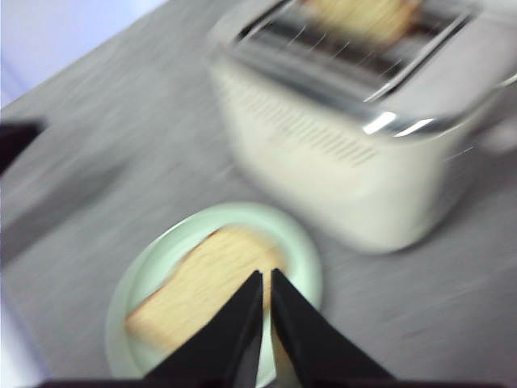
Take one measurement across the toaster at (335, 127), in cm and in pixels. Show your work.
Actual span ~ 23.5 cm
Edge pixels: (226, 127), (473, 127)
Span in the image = 473 - 226 = 247 px
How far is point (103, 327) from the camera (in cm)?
38.7
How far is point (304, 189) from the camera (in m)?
0.365
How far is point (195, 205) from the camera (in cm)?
46.4
